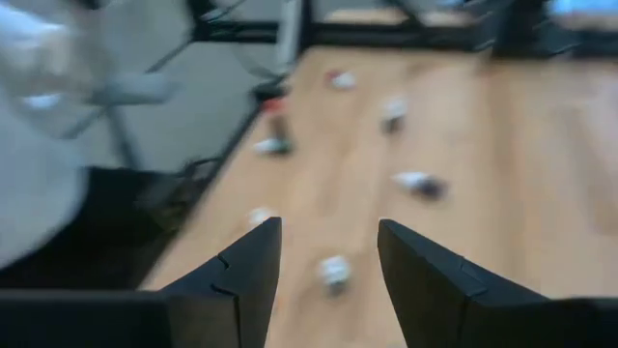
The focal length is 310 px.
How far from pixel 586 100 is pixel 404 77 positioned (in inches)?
9.34

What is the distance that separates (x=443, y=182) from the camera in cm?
34.6

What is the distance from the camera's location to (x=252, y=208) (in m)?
0.353

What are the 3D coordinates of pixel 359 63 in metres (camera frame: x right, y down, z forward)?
(0.091, -0.193, 0.539)

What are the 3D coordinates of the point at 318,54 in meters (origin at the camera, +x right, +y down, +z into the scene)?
(0.021, -0.223, 0.578)

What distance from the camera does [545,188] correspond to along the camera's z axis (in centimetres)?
32.5

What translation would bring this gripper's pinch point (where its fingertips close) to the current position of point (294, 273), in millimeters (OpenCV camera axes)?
(-22, 73, 185)

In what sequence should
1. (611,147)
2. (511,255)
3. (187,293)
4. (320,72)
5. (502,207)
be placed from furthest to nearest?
(320,72)
(611,147)
(502,207)
(511,255)
(187,293)

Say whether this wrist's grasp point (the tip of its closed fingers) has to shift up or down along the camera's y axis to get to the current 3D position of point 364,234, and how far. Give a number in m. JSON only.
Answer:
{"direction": "down", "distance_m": 0.040}

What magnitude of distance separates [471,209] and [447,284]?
0.291 metres

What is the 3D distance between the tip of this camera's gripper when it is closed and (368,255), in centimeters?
20.3

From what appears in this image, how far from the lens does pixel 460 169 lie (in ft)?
1.166

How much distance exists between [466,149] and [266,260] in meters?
0.360

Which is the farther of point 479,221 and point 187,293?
point 479,221

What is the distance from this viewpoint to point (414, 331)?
78 millimetres

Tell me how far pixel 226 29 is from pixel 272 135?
0.364 m

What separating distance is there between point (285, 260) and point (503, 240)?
0.207 meters

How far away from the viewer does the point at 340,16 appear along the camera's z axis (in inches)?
25.07

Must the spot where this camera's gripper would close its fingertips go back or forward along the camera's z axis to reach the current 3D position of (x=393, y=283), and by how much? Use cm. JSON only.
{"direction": "back", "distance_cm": 1.8}

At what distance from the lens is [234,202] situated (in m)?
0.361

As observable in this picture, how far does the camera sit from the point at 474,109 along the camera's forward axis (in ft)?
1.386

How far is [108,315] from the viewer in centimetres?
3.4

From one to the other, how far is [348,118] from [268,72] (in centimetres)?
19.4

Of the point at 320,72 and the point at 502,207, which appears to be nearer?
the point at 502,207

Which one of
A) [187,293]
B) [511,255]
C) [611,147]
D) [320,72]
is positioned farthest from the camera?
[320,72]

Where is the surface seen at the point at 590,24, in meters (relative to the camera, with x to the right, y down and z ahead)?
(0.458, -0.243, 0.503)

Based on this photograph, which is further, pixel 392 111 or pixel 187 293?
pixel 392 111
